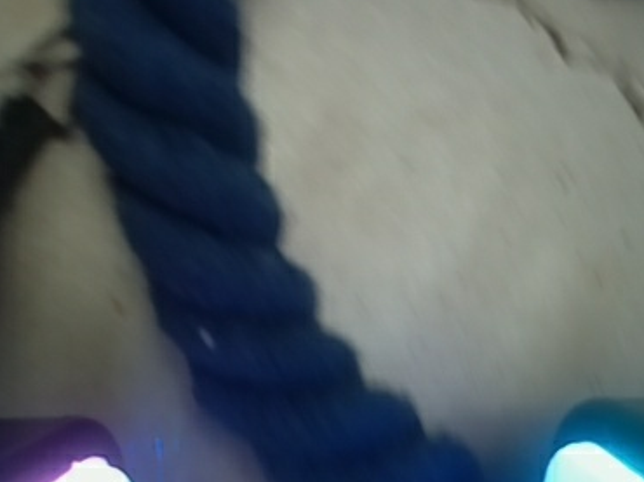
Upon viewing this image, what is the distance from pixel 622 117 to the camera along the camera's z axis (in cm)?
9.6

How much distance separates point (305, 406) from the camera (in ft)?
0.250

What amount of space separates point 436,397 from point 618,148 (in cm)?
5.2

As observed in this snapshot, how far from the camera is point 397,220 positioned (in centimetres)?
8.9

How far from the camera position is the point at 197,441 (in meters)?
0.079

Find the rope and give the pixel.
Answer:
(181,159)

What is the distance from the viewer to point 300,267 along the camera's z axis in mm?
83

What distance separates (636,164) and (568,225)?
17 mm

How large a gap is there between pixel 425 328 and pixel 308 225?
0.93 inches

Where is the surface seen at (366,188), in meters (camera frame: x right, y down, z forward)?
(0.007, -0.008, 0.088)

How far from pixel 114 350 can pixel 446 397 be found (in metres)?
0.050

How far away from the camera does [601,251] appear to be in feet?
0.307

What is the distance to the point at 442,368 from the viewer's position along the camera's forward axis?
0.087 meters

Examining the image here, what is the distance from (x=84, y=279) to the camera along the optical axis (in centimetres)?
8.1

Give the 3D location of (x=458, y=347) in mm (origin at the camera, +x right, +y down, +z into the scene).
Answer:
(21, 16, 88)
